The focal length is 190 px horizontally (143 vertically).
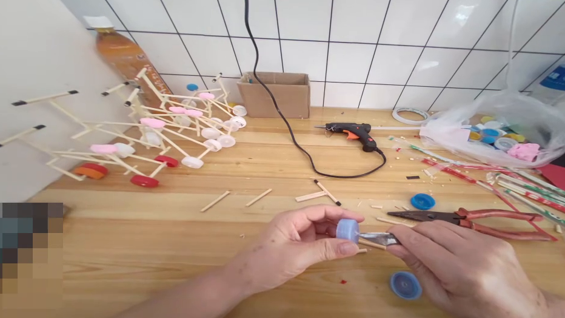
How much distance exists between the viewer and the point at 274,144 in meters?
0.40

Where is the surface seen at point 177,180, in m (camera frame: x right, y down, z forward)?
(-0.168, 0.049, 0.353)

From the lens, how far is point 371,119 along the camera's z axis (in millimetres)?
455

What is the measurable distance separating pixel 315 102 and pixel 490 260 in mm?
512

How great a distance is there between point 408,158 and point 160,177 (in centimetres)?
44.9

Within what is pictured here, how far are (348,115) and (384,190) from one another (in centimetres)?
29.7

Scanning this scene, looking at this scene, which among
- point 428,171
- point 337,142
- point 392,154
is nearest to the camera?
point 428,171

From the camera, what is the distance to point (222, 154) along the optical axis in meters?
0.40

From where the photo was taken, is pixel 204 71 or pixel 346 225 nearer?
pixel 346 225

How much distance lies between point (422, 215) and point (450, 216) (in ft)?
0.13

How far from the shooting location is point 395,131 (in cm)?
40.2

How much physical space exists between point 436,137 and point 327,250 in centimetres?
38.6

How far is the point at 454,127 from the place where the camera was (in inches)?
13.61

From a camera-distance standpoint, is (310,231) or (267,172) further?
(267,172)

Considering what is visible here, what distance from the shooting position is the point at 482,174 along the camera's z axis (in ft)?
0.93

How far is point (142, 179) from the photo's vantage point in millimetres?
327

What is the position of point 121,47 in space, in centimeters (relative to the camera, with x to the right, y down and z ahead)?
(-25.8, -24.3, 38.6)

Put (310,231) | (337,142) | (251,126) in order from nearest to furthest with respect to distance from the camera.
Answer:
(310,231), (337,142), (251,126)

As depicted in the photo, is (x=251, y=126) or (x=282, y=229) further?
(x=251, y=126)

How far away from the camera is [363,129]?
1.256ft

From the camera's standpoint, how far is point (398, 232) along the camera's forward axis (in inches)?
5.94

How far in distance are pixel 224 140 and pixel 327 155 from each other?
0.658ft

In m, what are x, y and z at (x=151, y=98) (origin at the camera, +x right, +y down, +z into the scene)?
(-0.268, -0.170, 0.475)
